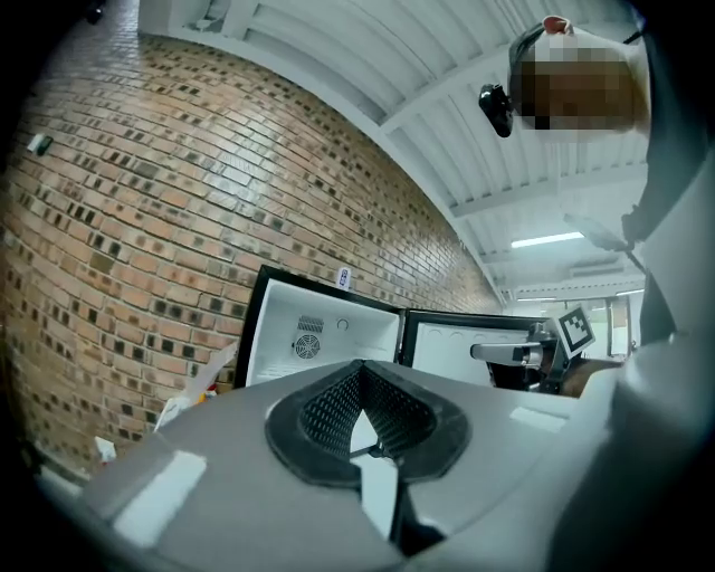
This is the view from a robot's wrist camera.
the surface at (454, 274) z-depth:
1.813 m.
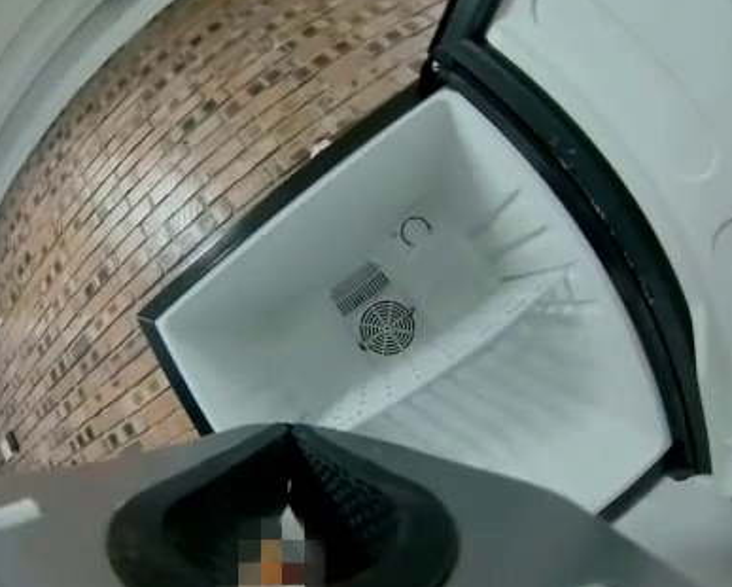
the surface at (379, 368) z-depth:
0.442 m.
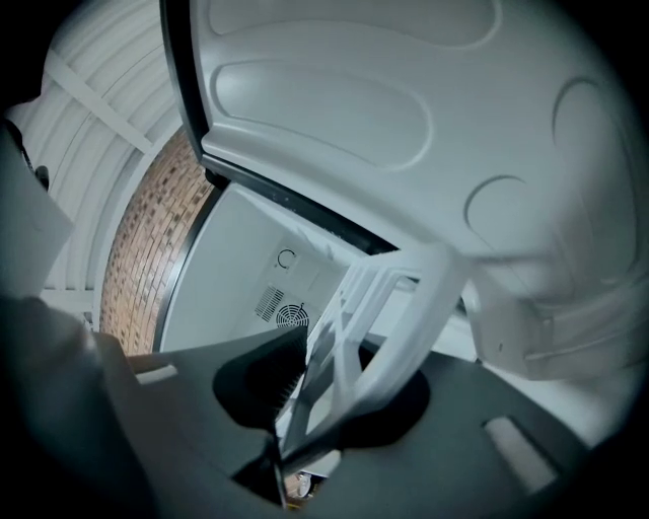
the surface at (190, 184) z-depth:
0.579 m.
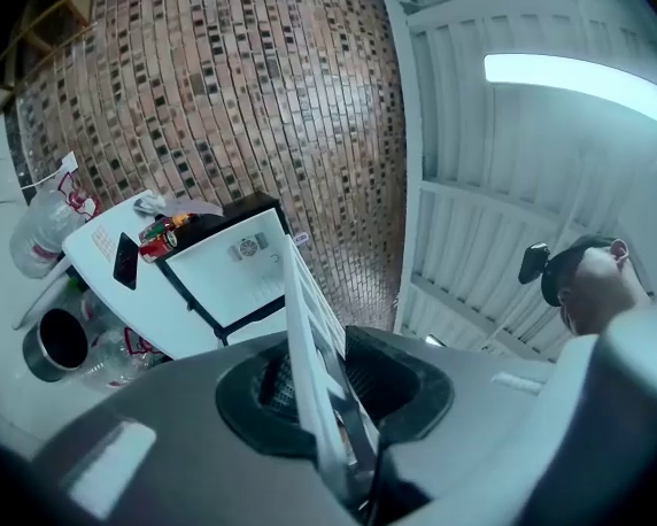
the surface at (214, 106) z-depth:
0.501 m.
